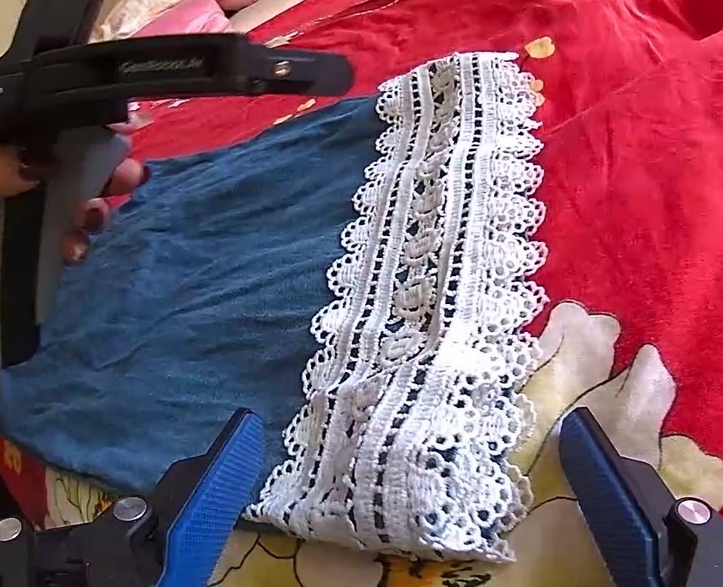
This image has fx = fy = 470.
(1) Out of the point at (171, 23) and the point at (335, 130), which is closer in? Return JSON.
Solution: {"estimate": "point at (335, 130)"}
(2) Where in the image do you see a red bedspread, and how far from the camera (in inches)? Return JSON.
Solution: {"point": [710, 180], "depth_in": 4.8}
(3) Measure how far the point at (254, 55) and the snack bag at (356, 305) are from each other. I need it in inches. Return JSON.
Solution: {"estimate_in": null}
